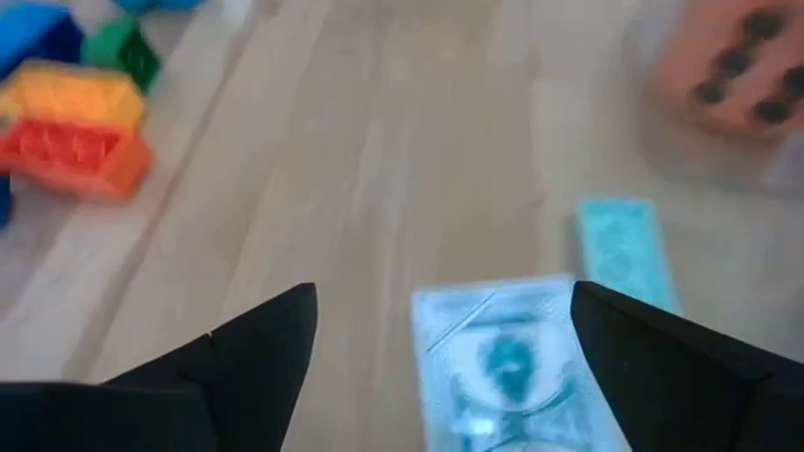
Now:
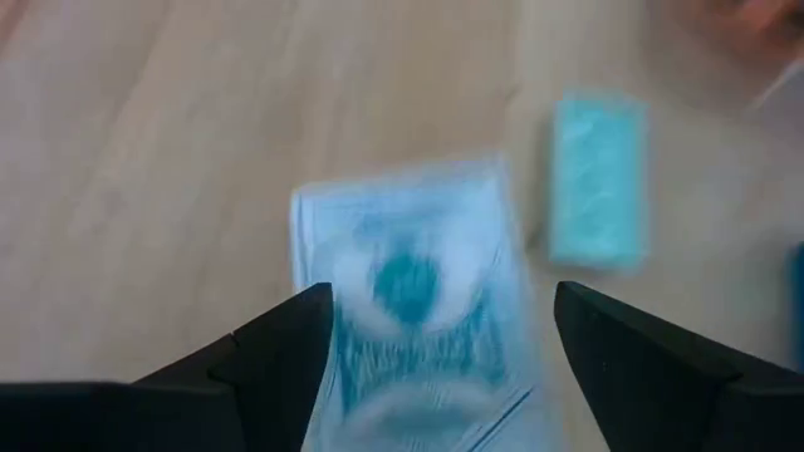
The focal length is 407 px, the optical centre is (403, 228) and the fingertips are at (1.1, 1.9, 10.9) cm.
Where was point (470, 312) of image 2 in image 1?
[559, 396]
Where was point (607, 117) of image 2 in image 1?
[622, 213]
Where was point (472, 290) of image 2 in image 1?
[560, 380]
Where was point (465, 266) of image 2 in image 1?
[553, 361]
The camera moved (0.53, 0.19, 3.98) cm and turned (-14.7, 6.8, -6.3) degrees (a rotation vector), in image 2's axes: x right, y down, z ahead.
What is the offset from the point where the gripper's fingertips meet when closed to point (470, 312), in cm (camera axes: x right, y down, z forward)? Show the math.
Match in image 1: (559, 396)
Lens distortion: too large to triangulate
Estimated depth ≈ 11.8 cm
Right of the camera = (x − centre x) × depth / focal length = (470 − 403) × 11.8 / 407 = 1.9 cm
Down from the camera = (y − centre y) × depth / focal length = (312 − 228) × 11.8 / 407 = 2.4 cm
From the fingertips = (right, down, depth) − fingertips = (1.9, 2.4, 11.8) − (1.1, 1.9, 10.9) = (0.8, 0.5, 0.9) cm
Between the fingers? maybe
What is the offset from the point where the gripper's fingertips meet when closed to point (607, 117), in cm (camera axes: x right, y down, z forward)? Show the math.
Match in image 1: (622, 213)
Lens distortion: small
Without the rotation = (622, 213) rotated by (14.7, -6.8, 6.3) degrees = (575, 131)
Parallax in x = 575 − 607 = -32 px
Pixels from centre = 575 − 403 = 172 px
Depth = (focal length × move right − pixels from centre × move ahead) / parallax = (407 × 0.53 − 172 × 3.98) / (-32) = (215.71 − 684.56) / (-32) = -468.85 / (-32) = 14.7 cm
Right of the camera = (x − centre x) × depth / focal length = (607 − 403) × 14.7 / 407 = 7.4 cm
Down from the camera = (y − centre y) × depth / focal length = (117 − 228) × 14.7 / 407 = -4.0 cm
From the fingertips = (right, down, depth) − fingertips = (7.4, -4.0, 14.7) − (1.1, 1.9, 10.9) = (6.3, -5.9, 3.8) cm
Between the fingers? no
